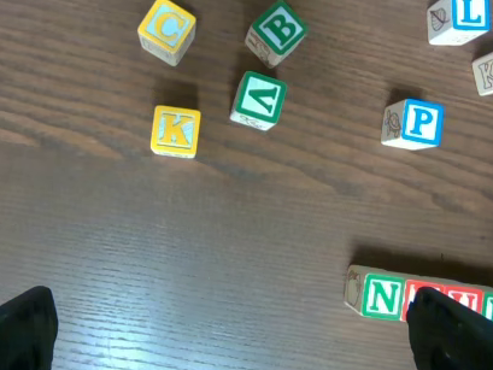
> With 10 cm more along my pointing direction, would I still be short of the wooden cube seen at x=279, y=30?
yes
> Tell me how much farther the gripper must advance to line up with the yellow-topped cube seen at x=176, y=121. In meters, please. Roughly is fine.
0.18 m
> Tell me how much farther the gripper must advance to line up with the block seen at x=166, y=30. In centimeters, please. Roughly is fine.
20 cm
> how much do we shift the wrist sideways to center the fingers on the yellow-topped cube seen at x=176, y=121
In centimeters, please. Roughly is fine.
3 cm left
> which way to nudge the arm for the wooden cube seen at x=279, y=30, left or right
right
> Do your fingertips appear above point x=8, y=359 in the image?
yes
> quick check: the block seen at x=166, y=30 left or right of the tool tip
left
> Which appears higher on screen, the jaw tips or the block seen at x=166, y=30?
the block seen at x=166, y=30
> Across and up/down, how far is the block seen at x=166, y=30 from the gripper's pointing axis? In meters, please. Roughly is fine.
0.04 m left / 0.04 m up
